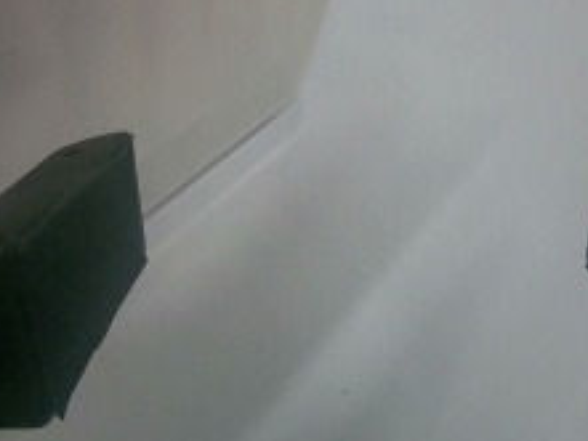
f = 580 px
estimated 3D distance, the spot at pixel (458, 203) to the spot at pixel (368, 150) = 31 mm
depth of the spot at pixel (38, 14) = 75 mm
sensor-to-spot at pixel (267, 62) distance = 143 mm
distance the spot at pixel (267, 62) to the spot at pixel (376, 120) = 52 mm
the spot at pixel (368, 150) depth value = 175 mm
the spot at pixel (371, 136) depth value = 179 mm
